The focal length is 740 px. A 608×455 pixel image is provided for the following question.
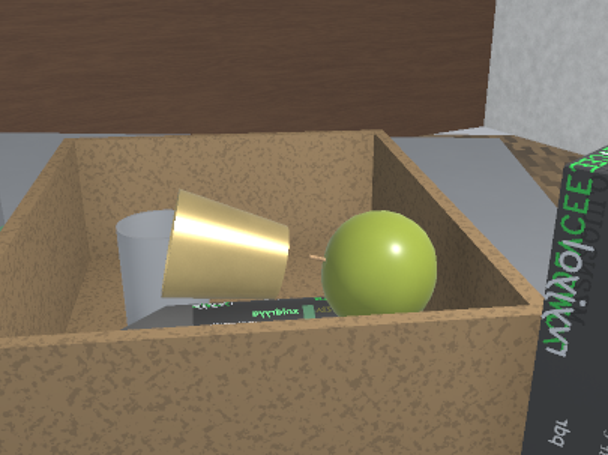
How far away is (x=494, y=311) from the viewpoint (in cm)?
36.6

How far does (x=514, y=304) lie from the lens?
39.4 centimetres

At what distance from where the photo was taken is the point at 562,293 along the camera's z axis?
0.988ft

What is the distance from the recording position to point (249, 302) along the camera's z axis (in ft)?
1.659

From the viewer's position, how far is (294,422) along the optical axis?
0.367m

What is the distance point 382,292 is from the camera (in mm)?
437

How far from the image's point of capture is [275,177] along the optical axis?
28.70 inches

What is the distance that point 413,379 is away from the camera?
14.46 inches

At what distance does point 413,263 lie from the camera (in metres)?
0.441
